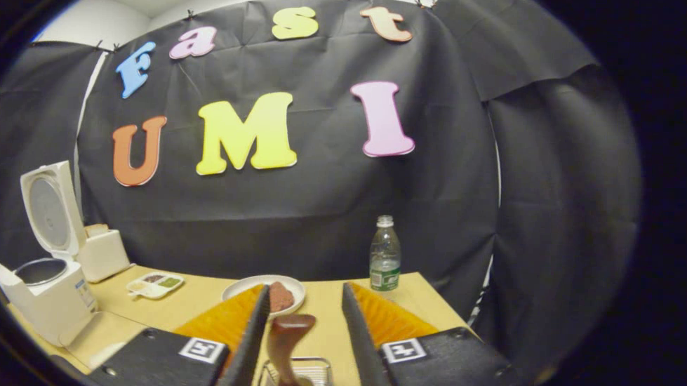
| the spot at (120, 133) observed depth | 536 mm |
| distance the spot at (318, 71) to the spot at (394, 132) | 349 mm |
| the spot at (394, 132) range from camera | 680 mm |
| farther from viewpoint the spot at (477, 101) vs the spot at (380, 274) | the spot at (477, 101) |
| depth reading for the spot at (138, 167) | 578 mm |
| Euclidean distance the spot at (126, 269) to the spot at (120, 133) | 622 mm |
